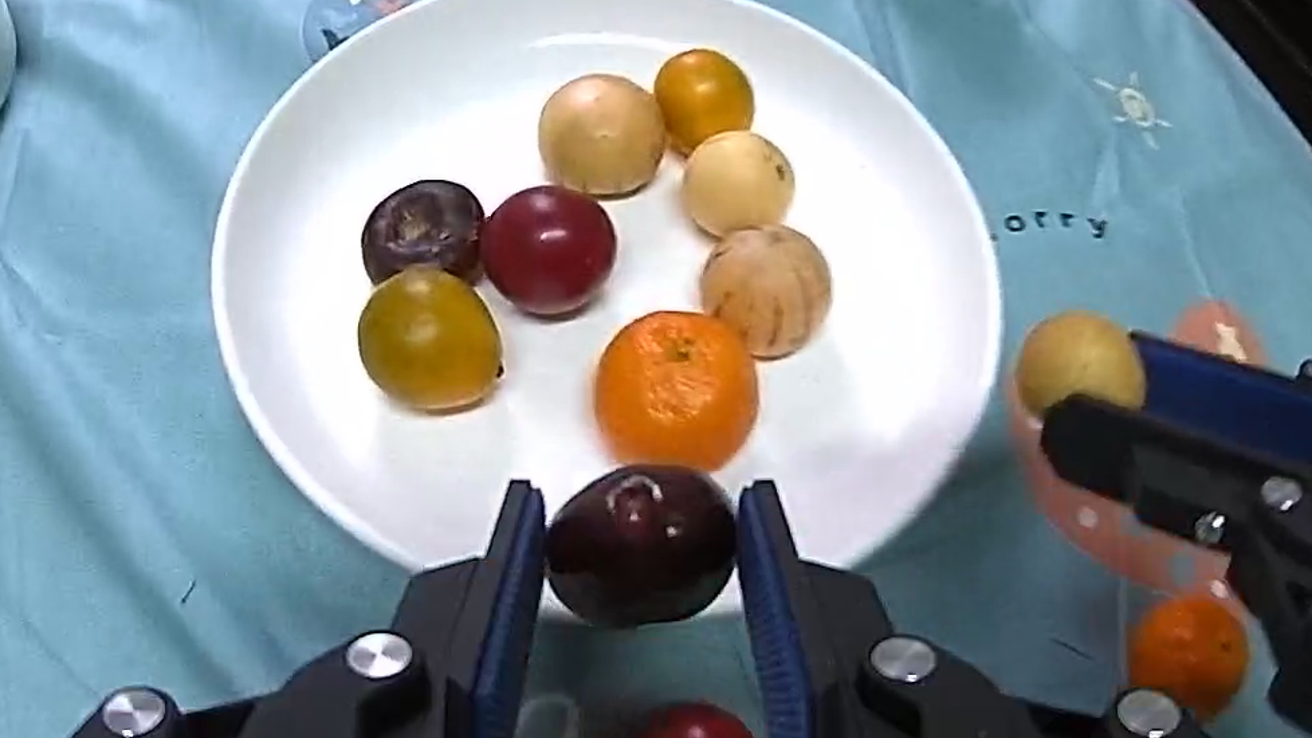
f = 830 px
I need the glossy red plum located at 556,251 at the round white plate located at 315,192. Do I move it left or right in the picture?
=> left
Relative to where the round dark purple plum located at 643,544 is, is the round white plate located at 315,192 farther from the lens or closer to it?
=> farther
When the bright orange mandarin is moved over to the round dark purple plum located at 643,544, does it end up farther from the camera or closer to it?
=> closer
